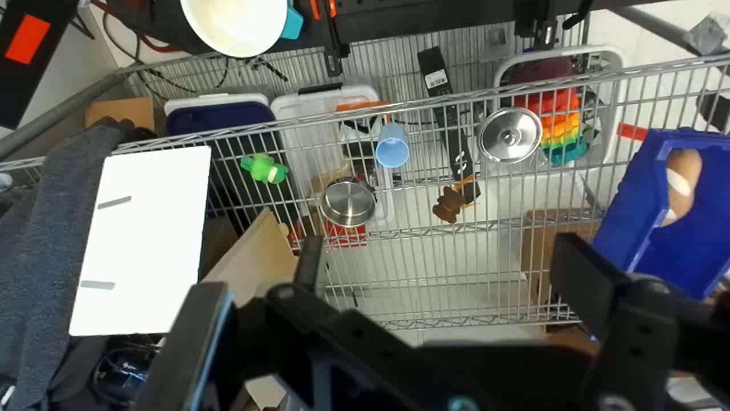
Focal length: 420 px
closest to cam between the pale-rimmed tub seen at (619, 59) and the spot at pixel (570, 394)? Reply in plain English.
The spot at pixel (570, 394) is closest.

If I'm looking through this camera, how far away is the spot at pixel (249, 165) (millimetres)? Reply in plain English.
Approximately 694 mm.

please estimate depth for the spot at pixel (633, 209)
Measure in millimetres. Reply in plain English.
Maybe 601 mm.

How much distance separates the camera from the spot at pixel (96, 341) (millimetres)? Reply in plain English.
Looks like 696 mm.

